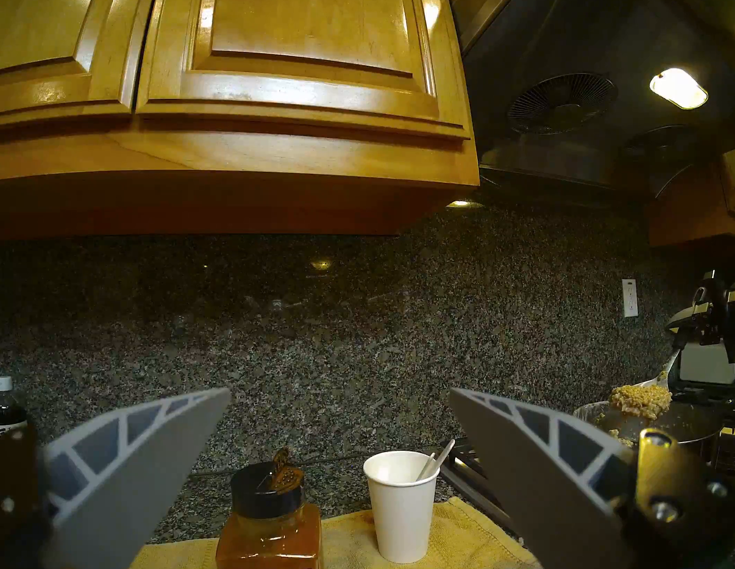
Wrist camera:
The cinnamon located at (269, 558) sits 7.8 inches from the camera.
The distance from the point at (291, 97) to the cinnamon located at (269, 558) is 17.4 inches.
Seen from the camera, the point at (285, 168) lies at a depth of 15.3 inches.
Relative to the camera, the point at (238, 417) sits at a depth of 23.3 inches.
The photo places the point at (421, 15) at a depth of 17.6 inches.
Measured from the camera, the point at (259, 406) is 23.9 inches away.
